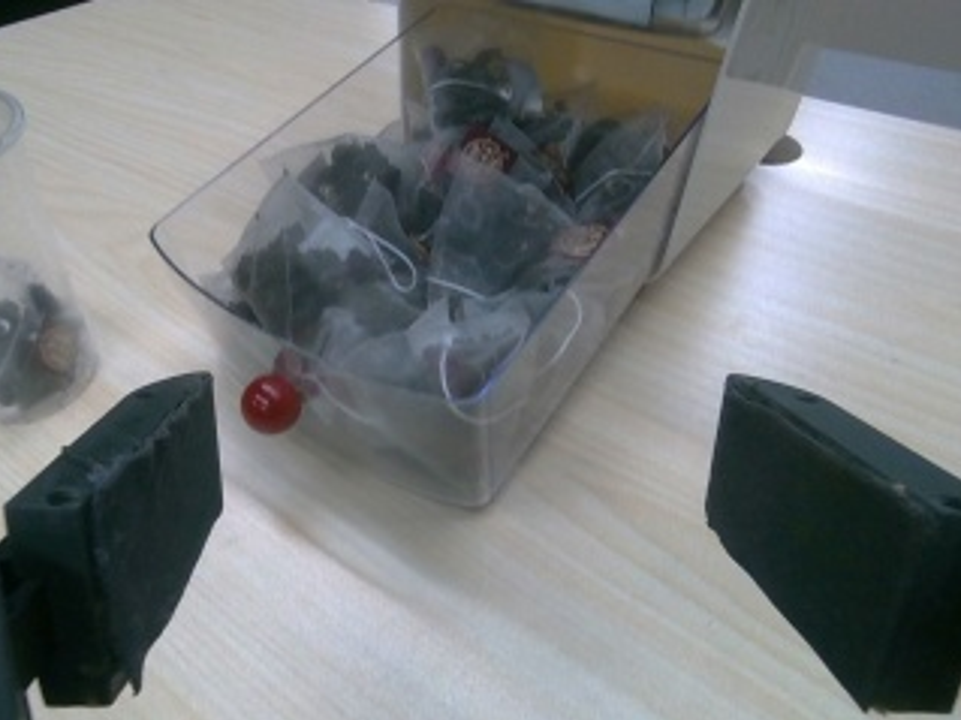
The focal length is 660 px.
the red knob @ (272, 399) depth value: 0.184 m
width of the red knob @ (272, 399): 0.016 m
